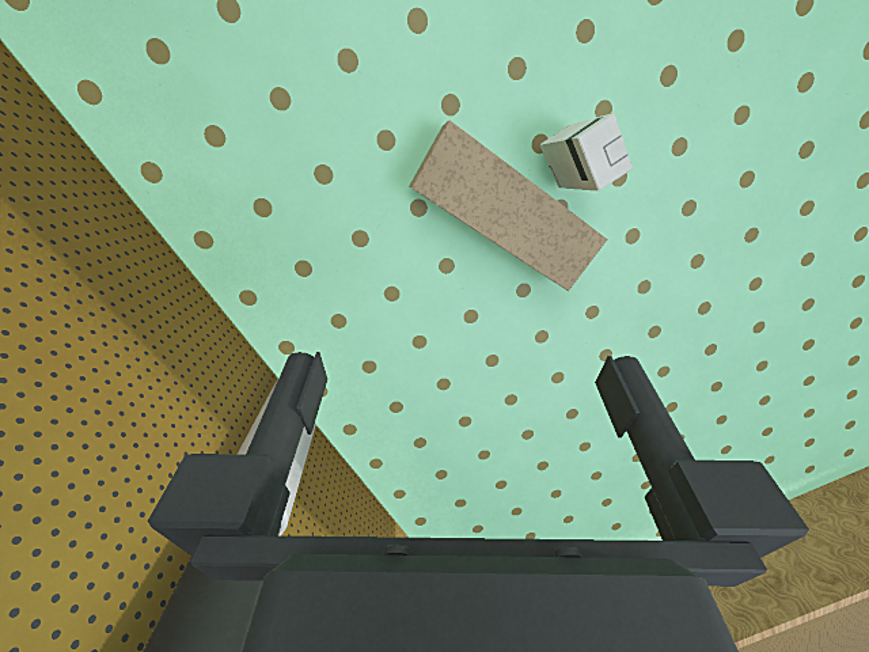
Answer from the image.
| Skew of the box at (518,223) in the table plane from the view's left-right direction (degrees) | 32 |
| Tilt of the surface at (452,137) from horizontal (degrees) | 0 |
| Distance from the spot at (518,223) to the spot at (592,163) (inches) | 2.7 |
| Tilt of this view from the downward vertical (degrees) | 24 |
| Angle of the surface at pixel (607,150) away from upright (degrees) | 90 |
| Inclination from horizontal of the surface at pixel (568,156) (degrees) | 90 |
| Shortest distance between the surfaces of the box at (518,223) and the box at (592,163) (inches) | 0.6 |
